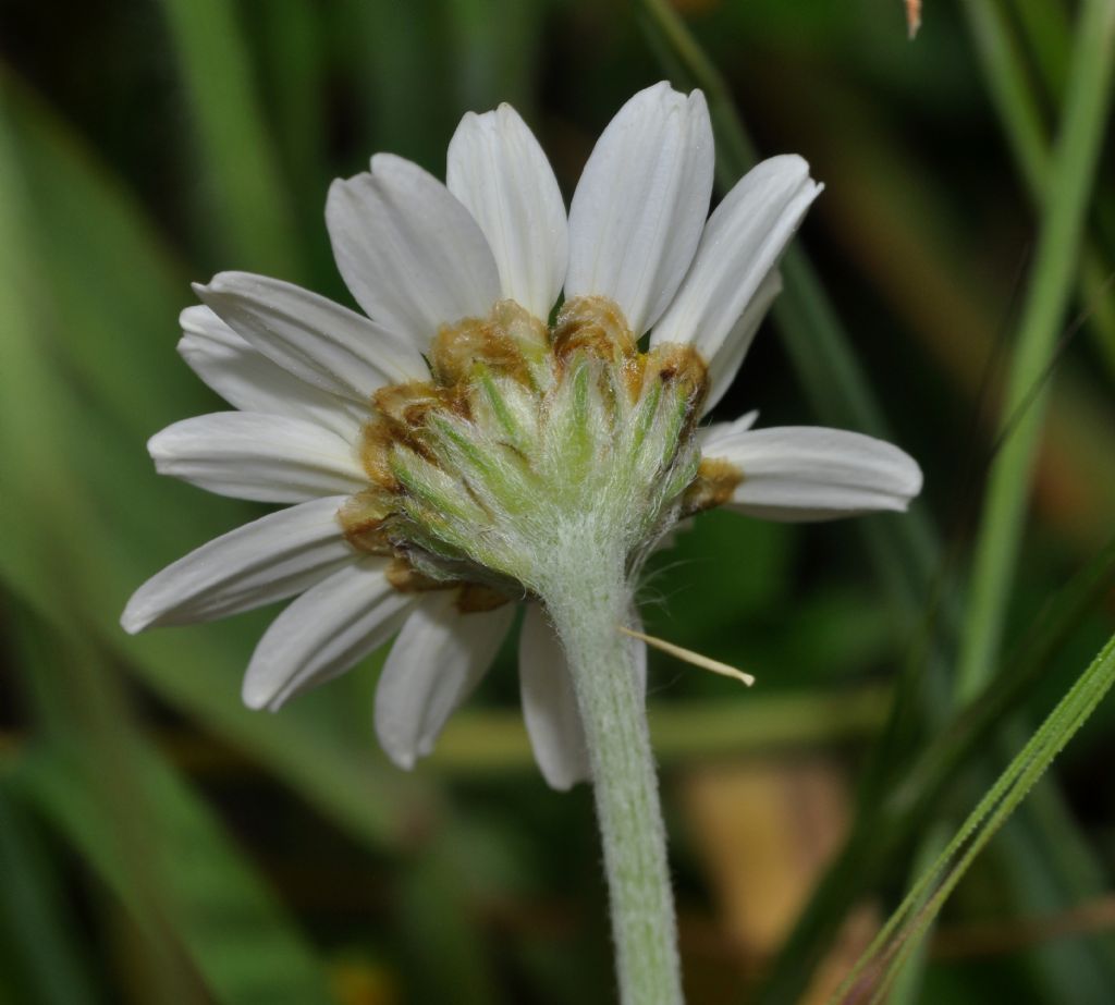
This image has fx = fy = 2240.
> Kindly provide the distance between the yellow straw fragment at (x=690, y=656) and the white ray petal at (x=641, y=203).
About 17 mm.
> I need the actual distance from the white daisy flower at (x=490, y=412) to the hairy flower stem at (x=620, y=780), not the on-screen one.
About 15 mm.
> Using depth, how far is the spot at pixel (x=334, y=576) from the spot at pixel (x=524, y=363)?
About 12 mm.
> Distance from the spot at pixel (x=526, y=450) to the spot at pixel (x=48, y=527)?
About 18 mm.
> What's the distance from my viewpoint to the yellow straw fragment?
About 83 mm.
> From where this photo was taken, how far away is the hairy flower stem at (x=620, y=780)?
About 81 mm.
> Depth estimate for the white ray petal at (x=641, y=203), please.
About 81 mm.
